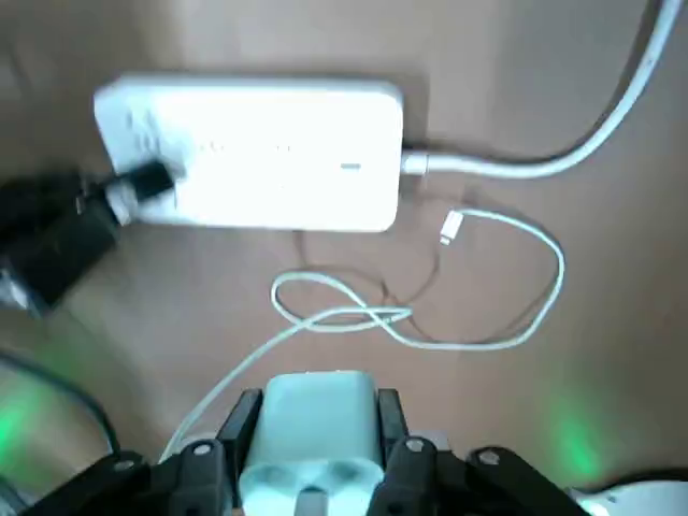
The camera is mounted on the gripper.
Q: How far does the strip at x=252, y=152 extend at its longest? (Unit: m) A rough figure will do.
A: 0.18 m
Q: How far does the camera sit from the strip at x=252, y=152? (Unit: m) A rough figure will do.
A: 0.25 m
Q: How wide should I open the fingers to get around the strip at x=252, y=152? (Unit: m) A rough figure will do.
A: 0.09 m
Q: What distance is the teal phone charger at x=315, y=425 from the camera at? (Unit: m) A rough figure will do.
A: 0.13 m
